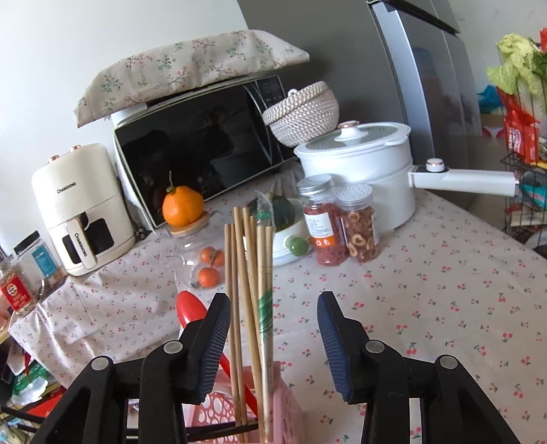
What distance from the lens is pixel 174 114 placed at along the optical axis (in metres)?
0.495

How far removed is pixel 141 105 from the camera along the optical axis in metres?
0.439

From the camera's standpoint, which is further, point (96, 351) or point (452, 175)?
point (96, 351)

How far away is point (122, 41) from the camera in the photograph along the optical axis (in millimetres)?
595

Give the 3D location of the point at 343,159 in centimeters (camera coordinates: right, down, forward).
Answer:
(11.0, -11.4, 38.9)

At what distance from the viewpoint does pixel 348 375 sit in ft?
0.217

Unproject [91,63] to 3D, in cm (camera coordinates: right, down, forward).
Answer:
(-63.8, -58.0, 55.7)

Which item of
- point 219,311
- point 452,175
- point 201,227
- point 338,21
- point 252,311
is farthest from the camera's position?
point 338,21

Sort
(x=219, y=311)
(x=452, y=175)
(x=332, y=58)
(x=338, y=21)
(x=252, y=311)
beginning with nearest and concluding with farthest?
(x=219, y=311) < (x=252, y=311) < (x=452, y=175) < (x=338, y=21) < (x=332, y=58)

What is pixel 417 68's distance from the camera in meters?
0.465

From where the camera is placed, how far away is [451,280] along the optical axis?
0.982ft

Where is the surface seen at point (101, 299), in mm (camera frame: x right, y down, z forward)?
(-427, 170, 498)

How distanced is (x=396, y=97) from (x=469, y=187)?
35.7 cm

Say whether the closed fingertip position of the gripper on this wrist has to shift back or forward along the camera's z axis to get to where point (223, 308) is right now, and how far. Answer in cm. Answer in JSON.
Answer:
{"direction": "back", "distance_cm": 2.5}

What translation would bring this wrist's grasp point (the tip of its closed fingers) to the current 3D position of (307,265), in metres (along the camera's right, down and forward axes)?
(0.058, 0.028, 0.325)

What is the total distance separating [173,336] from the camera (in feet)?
1.905

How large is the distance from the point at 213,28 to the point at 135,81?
24.12 inches

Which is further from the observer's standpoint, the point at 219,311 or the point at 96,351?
the point at 96,351

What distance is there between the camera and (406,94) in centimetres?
52.9

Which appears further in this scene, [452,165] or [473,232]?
[452,165]

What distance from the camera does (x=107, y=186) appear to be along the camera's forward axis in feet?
1.710

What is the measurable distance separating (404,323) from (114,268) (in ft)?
2.008

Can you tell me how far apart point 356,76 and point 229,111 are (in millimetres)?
383

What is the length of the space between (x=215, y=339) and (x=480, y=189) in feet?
1.480

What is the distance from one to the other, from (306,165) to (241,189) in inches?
10.55

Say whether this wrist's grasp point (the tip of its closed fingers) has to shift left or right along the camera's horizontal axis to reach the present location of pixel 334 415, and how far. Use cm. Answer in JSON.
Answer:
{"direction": "right", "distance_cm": 6.0}

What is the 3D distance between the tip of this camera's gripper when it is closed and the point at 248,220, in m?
0.064
